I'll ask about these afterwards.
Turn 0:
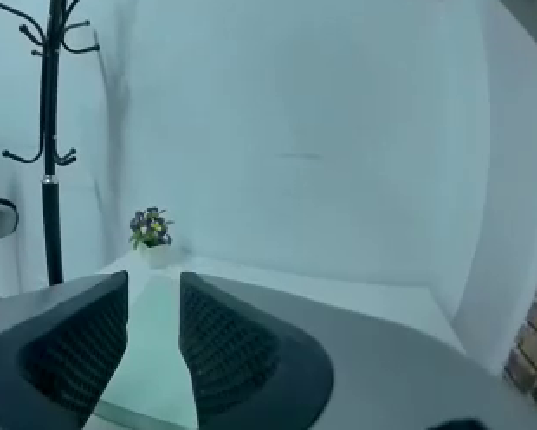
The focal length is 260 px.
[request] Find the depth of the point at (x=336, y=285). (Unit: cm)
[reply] Around 70.8 centimetres
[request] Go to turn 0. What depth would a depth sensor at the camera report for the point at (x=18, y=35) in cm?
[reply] Around 62.1 centimetres
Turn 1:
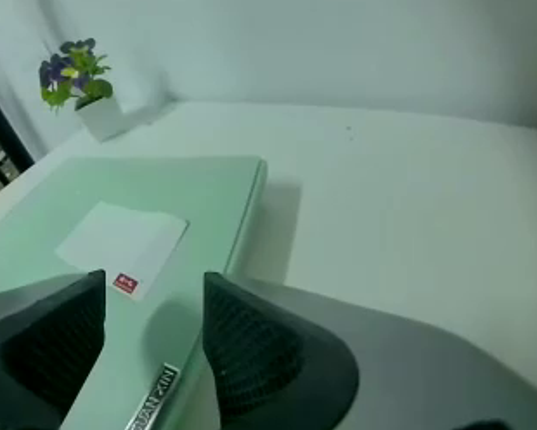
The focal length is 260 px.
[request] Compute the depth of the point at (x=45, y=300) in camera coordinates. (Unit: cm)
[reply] Around 6.2 centimetres
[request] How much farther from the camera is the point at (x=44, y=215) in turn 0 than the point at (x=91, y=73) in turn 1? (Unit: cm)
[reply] 29.9 centimetres
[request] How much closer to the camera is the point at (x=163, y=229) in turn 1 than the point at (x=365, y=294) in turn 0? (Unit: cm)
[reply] 52.1 centimetres
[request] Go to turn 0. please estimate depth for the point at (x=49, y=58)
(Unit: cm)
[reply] Around 42.8 centimetres
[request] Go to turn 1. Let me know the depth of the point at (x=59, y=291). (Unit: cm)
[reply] Around 6.9 centimetres
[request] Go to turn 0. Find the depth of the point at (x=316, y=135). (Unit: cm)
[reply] Around 65.6 centimetres
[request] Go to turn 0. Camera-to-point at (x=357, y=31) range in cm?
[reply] Around 58.0 centimetres
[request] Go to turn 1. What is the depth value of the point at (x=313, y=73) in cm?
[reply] Around 29.6 centimetres
